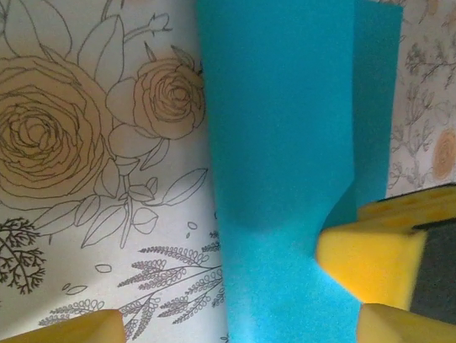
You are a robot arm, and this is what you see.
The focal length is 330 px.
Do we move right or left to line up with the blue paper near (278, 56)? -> Right.
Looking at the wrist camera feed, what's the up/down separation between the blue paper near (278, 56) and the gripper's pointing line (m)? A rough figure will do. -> Up: 0.07 m.
